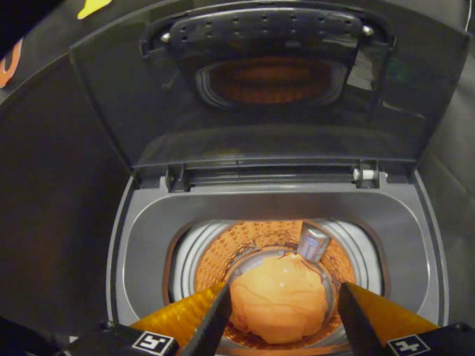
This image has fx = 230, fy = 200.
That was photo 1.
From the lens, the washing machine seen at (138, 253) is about 22.1 cm away.
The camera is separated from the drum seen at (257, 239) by 27.8 cm.
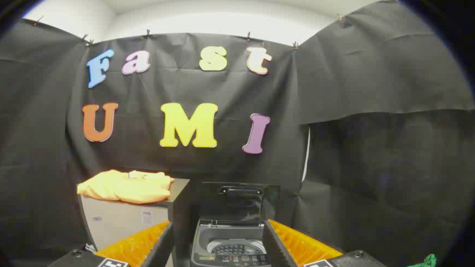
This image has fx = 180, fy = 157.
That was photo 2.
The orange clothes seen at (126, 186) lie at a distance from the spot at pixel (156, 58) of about 99.2 cm.
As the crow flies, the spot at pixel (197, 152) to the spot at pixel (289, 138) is 60.8 cm.
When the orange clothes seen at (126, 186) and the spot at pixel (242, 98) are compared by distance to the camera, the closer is the orange clothes seen at (126, 186).
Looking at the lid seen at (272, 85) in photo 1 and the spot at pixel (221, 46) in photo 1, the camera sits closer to the spot at pixel (221, 46) in photo 1.
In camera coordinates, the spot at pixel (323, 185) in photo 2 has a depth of 93.7 cm.
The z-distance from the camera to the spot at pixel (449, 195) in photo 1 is 39.3 cm.
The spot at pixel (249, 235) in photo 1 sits 27.9 cm from the camera.
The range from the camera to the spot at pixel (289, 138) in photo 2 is 114.9 cm.
